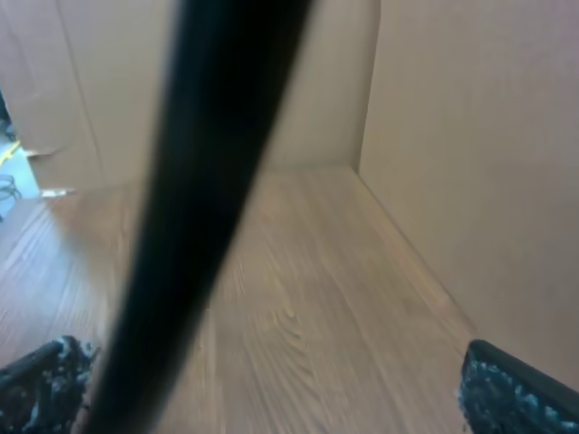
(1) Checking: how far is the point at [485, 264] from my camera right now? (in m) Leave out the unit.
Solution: 0.555
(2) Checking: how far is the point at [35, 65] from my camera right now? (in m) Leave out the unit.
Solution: 0.753
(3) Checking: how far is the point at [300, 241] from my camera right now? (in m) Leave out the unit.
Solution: 0.760
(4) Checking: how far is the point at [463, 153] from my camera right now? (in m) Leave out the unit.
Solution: 0.583
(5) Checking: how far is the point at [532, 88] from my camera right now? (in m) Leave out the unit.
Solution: 0.451
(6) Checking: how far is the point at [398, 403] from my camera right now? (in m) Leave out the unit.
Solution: 0.488
